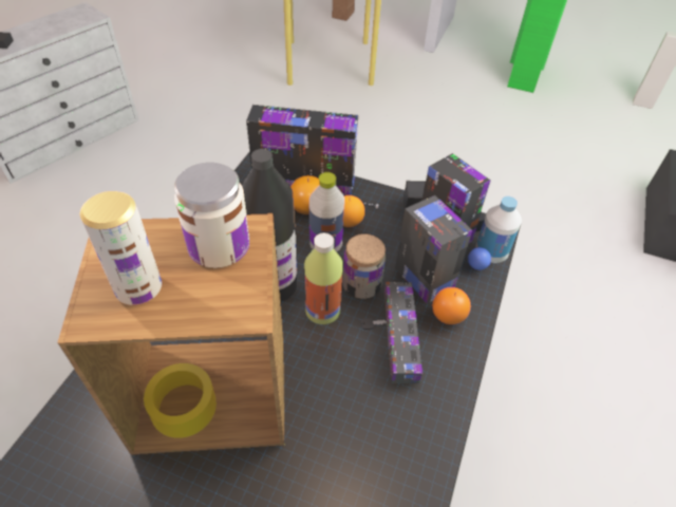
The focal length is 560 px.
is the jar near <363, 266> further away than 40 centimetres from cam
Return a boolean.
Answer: true
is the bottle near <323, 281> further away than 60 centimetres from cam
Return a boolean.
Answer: true
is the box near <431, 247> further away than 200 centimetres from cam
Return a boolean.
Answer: false
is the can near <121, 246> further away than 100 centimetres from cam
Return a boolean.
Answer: false
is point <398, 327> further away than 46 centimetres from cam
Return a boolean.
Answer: true
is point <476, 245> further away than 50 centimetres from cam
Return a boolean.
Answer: true
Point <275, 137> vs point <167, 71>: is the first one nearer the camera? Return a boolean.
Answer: true
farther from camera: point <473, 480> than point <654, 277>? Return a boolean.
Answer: false
